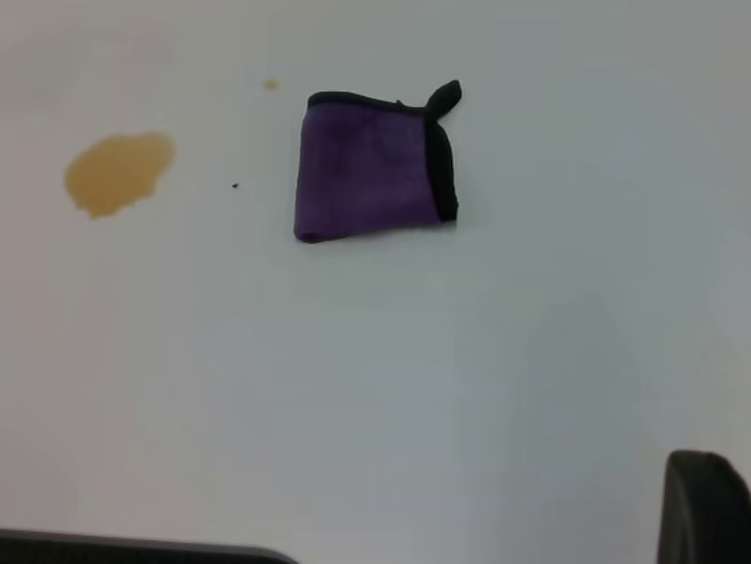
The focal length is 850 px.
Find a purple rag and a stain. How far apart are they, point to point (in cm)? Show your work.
Purple rag: pixel (376, 167), depth: about 57.3 cm
Stain: pixel (117, 171), depth: about 59.1 cm
Offset across the image: about 17.8 cm
Depth offset = 59.1 - 57.3 = 1.8 cm
Distance = sqrt(offset across the image^2 + depth offset^2) = sqrt(17.8^2 + 1.8^2) = 17.9 cm
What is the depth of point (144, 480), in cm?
48.1
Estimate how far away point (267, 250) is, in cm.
55.8
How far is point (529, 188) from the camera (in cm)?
58.3
